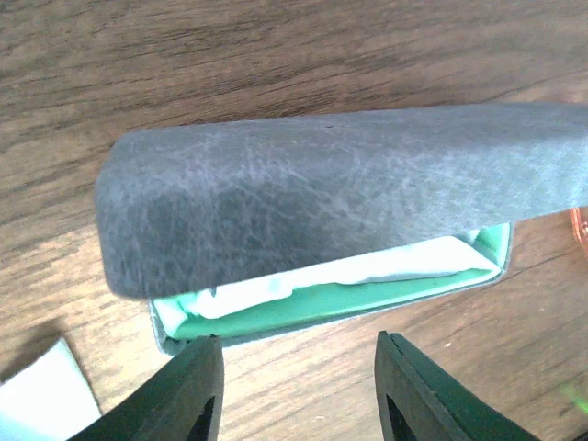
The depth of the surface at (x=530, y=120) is 88 millimeters.
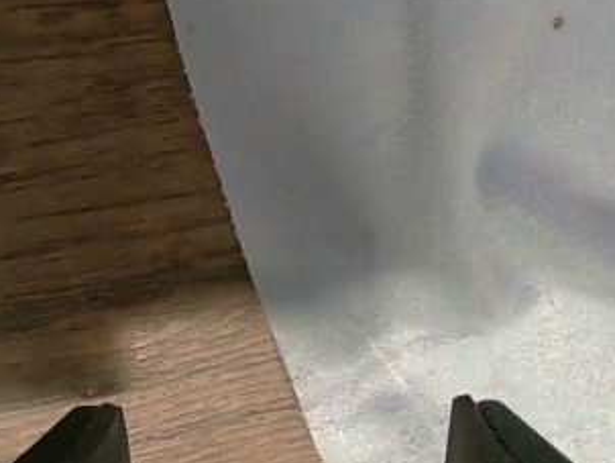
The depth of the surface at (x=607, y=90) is 104 millimeters.
